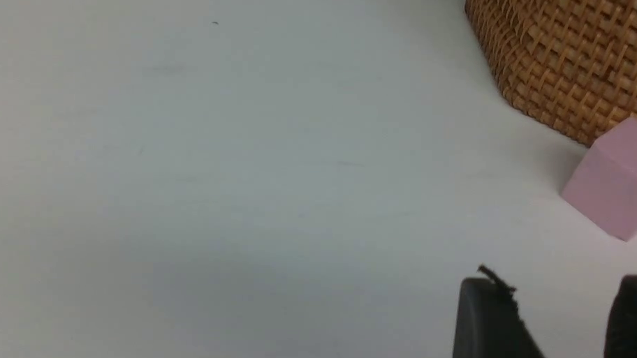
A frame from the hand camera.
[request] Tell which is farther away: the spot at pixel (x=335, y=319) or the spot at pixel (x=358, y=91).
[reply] the spot at pixel (x=358, y=91)
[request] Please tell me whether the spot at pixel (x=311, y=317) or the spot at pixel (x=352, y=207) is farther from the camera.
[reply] the spot at pixel (x=352, y=207)
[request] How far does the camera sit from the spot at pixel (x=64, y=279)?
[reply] 8.9 inches
